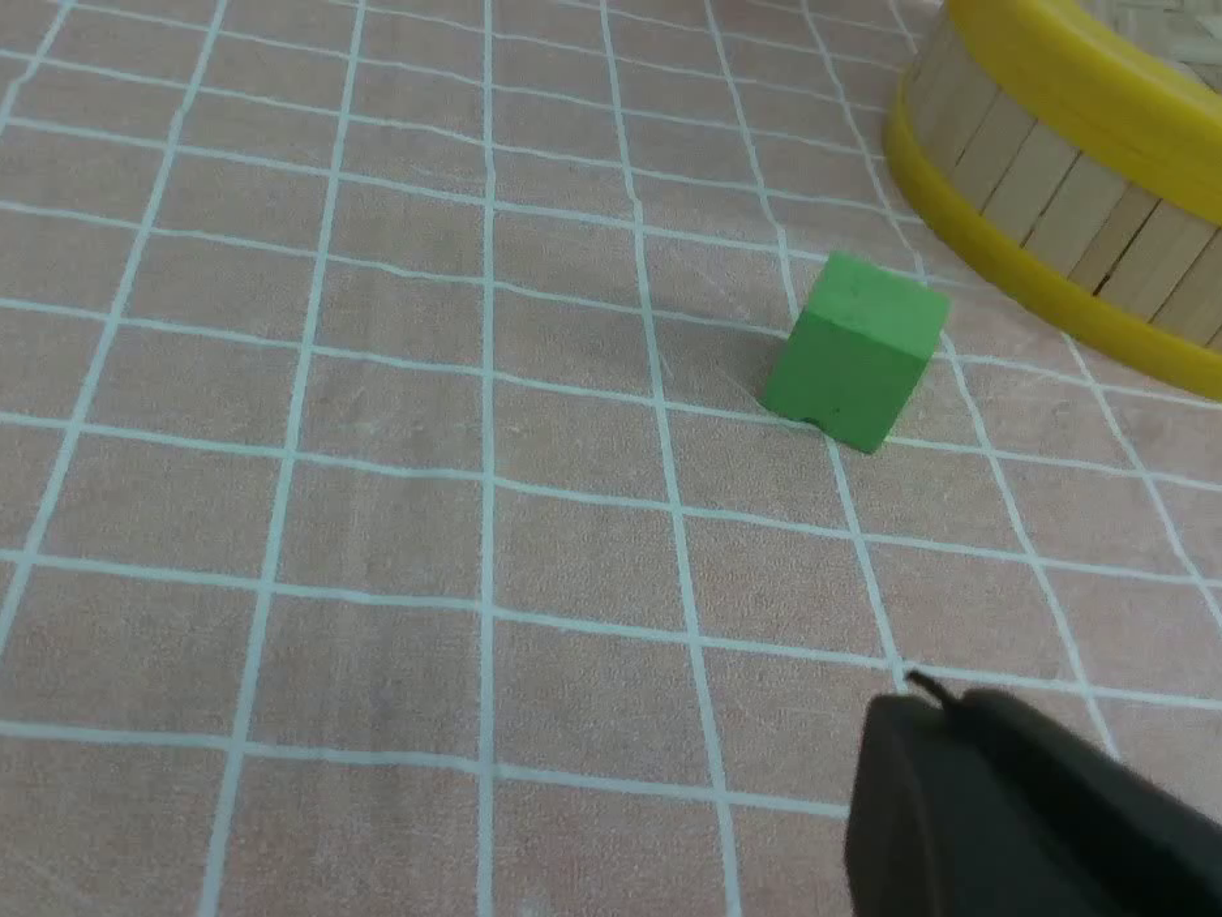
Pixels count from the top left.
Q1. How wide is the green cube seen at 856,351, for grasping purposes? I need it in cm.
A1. Close to 3.5 cm.

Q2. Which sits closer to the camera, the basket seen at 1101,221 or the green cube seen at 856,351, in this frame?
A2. The closer one is the green cube.

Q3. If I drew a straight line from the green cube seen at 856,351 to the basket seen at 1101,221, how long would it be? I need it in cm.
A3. Straight line: 12.1 cm.

